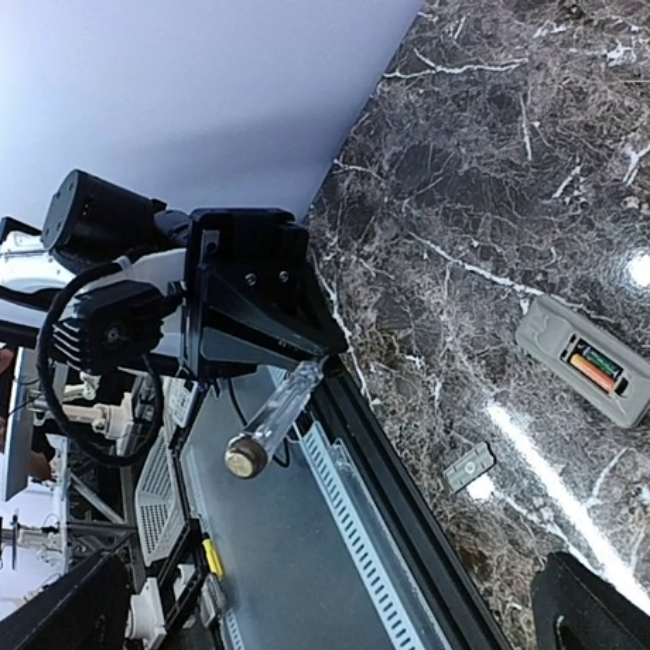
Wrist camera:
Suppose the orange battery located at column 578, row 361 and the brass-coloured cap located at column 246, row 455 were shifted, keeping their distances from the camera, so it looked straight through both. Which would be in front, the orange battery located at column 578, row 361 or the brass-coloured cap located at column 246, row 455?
the brass-coloured cap
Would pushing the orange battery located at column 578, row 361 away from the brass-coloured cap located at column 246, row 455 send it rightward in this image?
yes
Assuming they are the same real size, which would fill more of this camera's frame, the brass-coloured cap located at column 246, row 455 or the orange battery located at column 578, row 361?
the brass-coloured cap
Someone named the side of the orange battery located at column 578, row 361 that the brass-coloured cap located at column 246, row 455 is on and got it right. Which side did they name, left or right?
left
